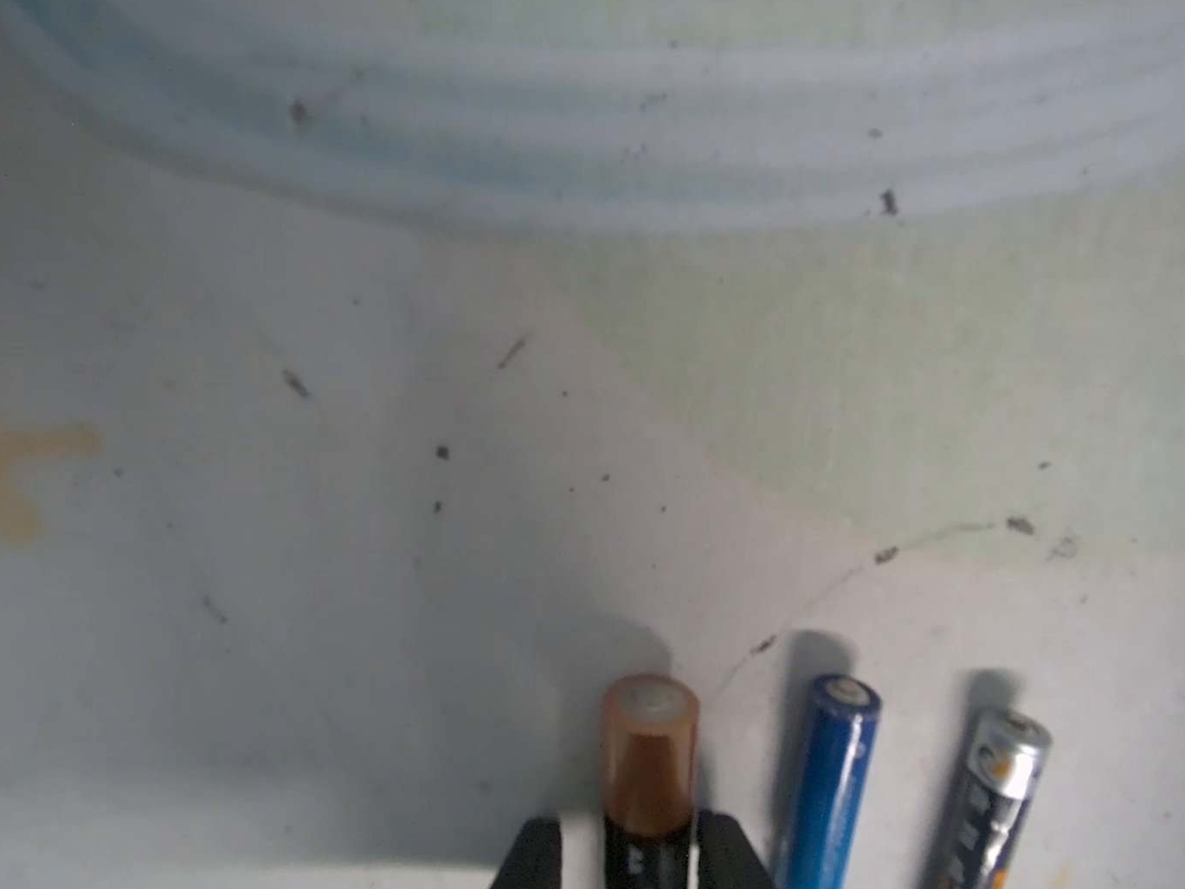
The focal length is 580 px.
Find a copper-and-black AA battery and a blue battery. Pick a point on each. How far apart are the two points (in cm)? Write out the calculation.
Copper-and-black AA battery: at (649, 742), depth ~ 8.0 cm
Blue battery: at (846, 705), depth ~ 8.5 cm
Difference across the image ~ 2.9 cm
Depth difference = 8.5 - 8.0 = 0.5 cm
Distance = sqrt(difference across the image**2 + depth difference**2) = sqrt(2.9**2 + 0.5**2) = 2.9 cm
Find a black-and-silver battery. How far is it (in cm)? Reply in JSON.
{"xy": [1001, 767], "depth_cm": 9.0}
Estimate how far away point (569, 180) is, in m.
0.071
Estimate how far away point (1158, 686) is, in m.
0.098
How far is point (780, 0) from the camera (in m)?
0.068
